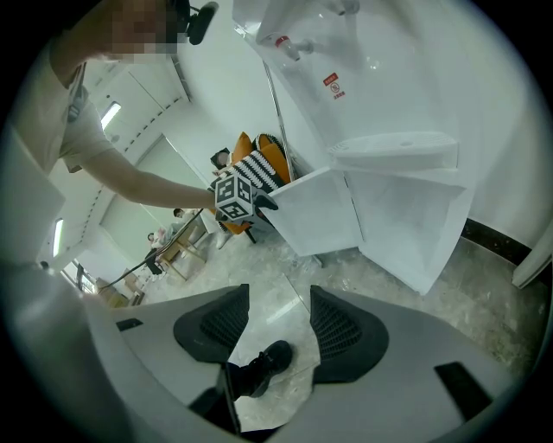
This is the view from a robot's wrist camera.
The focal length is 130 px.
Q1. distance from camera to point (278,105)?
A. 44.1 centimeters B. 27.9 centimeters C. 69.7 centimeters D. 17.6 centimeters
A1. A.

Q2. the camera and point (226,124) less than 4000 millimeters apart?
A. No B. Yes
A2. B.

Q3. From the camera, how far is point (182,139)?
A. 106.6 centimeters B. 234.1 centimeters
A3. B.

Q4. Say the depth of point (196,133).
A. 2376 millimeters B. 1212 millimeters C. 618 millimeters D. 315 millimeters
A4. A.

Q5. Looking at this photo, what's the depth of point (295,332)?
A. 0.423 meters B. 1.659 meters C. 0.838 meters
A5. A.

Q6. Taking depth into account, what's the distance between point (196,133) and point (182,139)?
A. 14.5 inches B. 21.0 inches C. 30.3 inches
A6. A.

